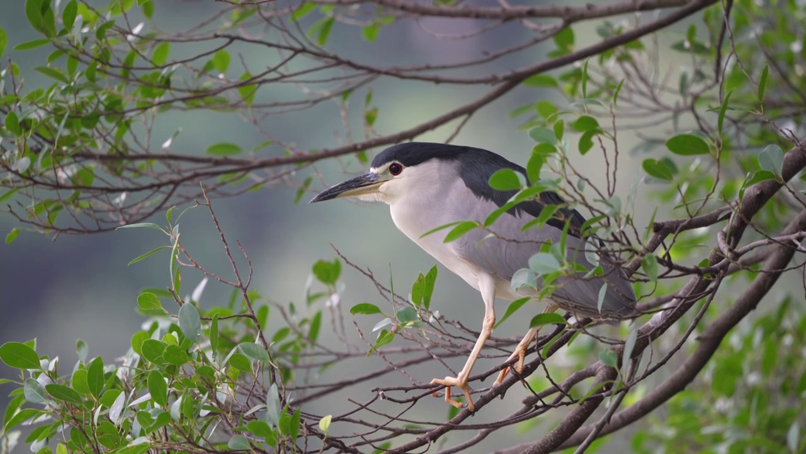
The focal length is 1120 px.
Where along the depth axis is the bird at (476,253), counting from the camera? 117.7 centimetres
